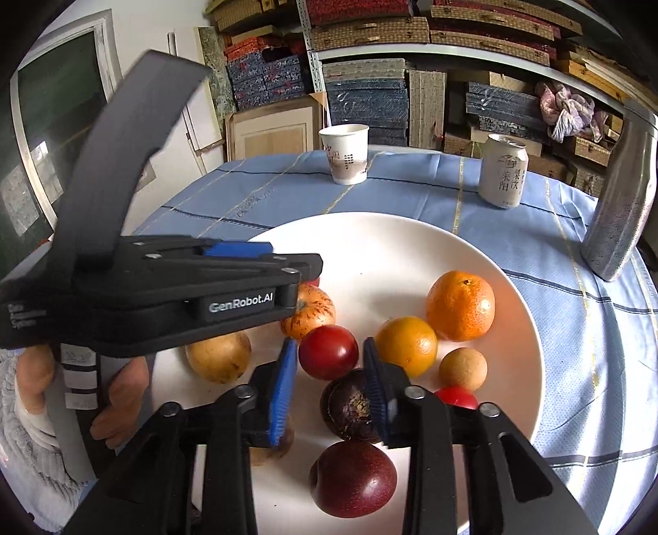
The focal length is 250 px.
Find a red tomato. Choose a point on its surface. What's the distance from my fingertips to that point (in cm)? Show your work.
Where the fingertips would meet: pixel (332, 350), depth: about 12.9 cm
Red tomato: pixel (330, 350), depth: about 12.0 cm
Ahead = object depth - fingertip depth = 12.0 - 12.9 = -0.9 cm
Right of the fingertips: about -0.1 cm
Down from the fingertips: about -0.3 cm
Straight-line distance = sqrt(ahead^2 + right^2 + down^2) = sqrt((-0.9)^2 + (-0.1)^2 + (-0.3)^2) = 1.0 cm
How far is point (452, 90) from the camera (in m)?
0.827
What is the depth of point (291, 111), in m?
1.039
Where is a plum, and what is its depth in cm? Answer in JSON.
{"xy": [353, 478], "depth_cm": 7.8}
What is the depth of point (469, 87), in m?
0.707
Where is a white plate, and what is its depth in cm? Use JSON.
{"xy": [382, 262], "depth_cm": 21.4}
